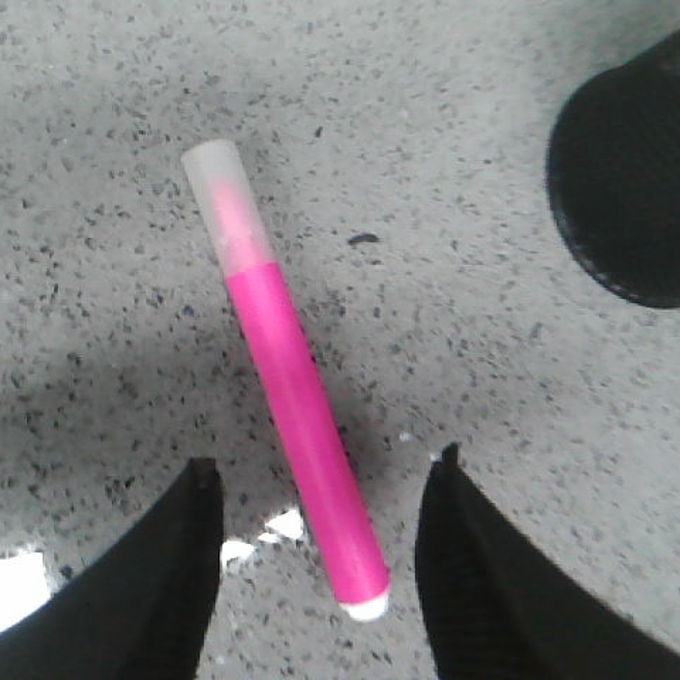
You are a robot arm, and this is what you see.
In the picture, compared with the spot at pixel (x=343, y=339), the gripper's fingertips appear lower.
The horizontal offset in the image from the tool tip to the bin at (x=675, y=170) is 9.1 cm to the right.
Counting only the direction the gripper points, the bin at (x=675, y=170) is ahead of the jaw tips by 8.4 cm.
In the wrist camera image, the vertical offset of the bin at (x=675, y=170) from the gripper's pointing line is 4.2 cm up.
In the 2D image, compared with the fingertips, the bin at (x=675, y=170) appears higher.
